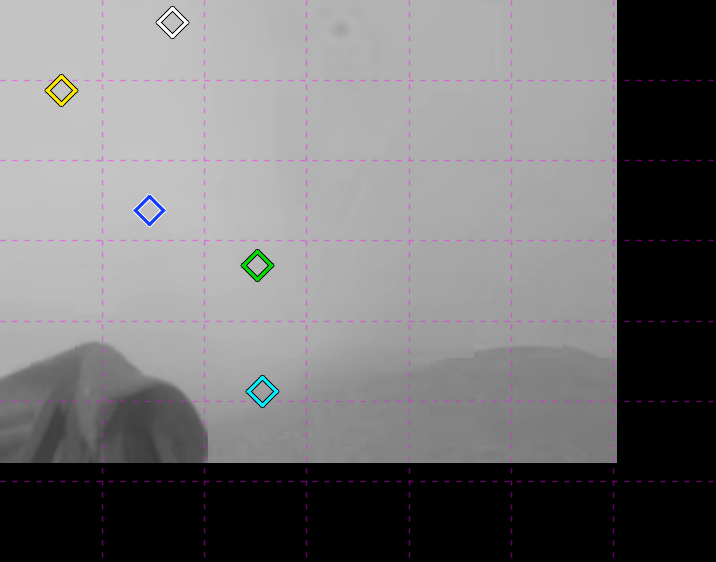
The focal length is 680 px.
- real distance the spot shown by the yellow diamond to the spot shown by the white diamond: 9.1 cm
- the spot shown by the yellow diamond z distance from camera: 49.6 cm
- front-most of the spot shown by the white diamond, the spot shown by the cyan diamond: the spot shown by the white diamond
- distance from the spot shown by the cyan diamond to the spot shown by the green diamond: 12.1 cm
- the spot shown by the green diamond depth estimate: 57.9 cm
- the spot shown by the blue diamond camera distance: 53.9 cm
